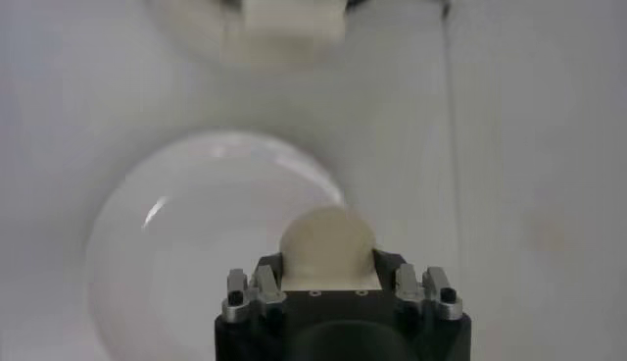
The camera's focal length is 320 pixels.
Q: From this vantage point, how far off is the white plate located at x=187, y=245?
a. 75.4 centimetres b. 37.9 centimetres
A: b.
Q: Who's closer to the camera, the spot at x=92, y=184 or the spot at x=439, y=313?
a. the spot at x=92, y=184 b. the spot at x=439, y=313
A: b.
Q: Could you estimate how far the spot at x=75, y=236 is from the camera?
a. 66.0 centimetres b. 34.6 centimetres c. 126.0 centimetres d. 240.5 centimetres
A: b.
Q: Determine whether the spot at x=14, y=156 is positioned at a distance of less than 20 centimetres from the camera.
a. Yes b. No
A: b.
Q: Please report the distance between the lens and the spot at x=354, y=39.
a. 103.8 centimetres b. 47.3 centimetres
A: b.
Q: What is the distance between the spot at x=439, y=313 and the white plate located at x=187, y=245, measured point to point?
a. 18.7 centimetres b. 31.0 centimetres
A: b.
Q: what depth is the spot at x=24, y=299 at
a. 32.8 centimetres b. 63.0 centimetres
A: a.
